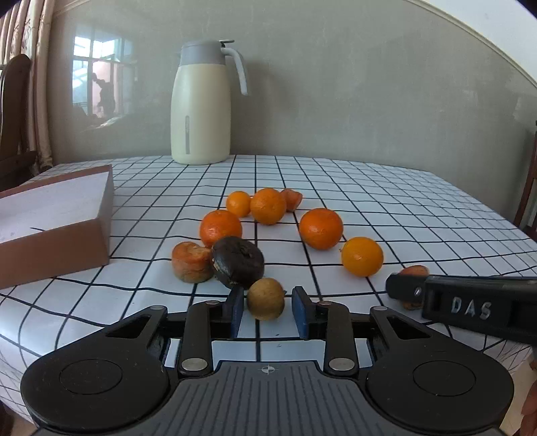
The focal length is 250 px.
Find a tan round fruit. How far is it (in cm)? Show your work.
Position in the image: (265, 300)
Opposite edges: (265, 277), (265, 320)
Span in pixels = 320 - 277 = 43 px
Real span: about 2.8 cm
Depth = focal length * real span / span in pixels = 250 * 2.8 / 43 = 16.3 cm
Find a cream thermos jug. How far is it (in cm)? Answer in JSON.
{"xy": [200, 129], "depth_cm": 45.7}
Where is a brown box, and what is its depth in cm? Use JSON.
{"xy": [54, 221], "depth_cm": 24.8}
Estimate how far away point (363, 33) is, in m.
0.47
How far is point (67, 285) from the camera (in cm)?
16.2
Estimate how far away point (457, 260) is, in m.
0.23
